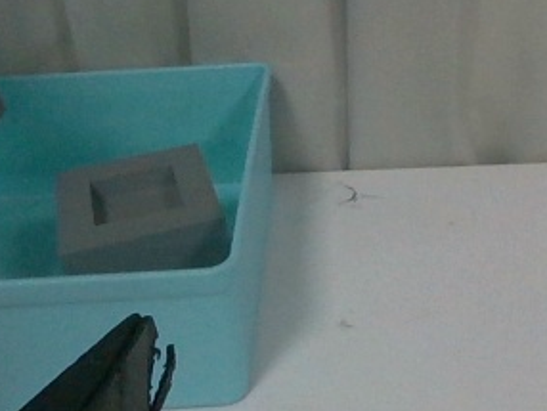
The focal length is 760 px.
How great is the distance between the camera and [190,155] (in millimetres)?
491

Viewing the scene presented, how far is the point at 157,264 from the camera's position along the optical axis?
43.7 centimetres

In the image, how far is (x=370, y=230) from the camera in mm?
548

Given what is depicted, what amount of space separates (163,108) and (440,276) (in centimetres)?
23.7

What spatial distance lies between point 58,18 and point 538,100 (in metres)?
0.36

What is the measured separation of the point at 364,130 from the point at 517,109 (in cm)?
12.2

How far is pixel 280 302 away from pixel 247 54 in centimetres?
18.4

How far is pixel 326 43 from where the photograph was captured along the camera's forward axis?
55.0 cm

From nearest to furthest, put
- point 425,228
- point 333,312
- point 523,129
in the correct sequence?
point 333,312
point 425,228
point 523,129

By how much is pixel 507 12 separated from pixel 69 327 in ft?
1.17

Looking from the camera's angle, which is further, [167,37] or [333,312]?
[167,37]

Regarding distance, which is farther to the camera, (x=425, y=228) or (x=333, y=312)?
(x=425, y=228)

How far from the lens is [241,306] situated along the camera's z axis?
15.80 inches

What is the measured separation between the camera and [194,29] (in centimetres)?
54.6

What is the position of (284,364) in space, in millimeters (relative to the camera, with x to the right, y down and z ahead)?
(7, 92, 455)

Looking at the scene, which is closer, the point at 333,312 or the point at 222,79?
the point at 333,312

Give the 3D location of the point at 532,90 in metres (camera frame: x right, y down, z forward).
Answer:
(0.200, -0.088, 0.565)

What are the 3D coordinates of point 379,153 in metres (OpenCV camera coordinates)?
(0.085, -0.041, 0.604)

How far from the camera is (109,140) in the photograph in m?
0.59

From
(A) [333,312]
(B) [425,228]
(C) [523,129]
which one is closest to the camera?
(A) [333,312]

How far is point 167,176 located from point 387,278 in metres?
0.16

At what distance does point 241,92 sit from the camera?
0.56 meters

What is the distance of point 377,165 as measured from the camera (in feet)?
2.00
